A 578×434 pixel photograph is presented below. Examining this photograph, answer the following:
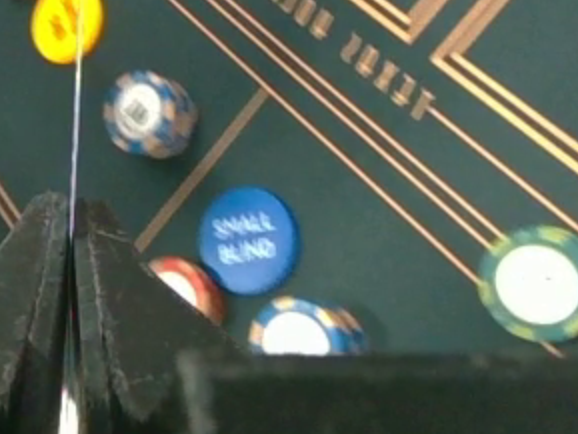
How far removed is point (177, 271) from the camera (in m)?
0.411

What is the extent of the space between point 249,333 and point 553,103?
161 millimetres

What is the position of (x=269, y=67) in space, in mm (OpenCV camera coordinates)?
(-10, -71, 418)

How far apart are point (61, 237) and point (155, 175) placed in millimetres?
316

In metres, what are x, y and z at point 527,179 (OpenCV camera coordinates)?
(0.088, -0.016, 0.364)

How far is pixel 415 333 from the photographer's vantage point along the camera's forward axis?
1.240 ft

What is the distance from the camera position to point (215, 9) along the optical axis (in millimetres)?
435

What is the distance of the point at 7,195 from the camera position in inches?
19.18

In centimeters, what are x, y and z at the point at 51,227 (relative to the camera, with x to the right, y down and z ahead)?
(-3.5, 0.2, 12.7)

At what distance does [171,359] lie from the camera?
8.3 centimetres

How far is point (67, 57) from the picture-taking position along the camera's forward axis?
47.1cm

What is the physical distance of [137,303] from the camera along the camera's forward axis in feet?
0.318

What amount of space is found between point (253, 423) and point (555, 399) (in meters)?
0.012

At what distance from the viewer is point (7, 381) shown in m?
0.073

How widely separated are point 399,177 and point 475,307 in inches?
2.35

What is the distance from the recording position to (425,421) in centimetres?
3.6
